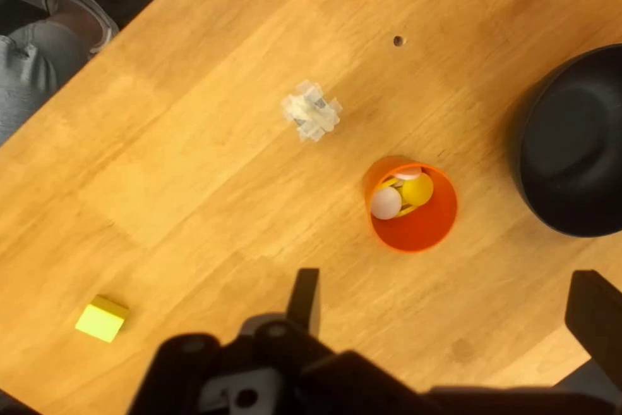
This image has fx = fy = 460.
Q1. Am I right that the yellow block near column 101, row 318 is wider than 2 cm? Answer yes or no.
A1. Yes

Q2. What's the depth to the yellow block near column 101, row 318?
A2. Looks like 44 cm.

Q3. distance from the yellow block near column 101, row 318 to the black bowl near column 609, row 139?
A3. ~52 cm

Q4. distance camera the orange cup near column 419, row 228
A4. Depth: 41 cm.

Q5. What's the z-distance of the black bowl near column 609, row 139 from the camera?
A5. 46 cm from the camera.

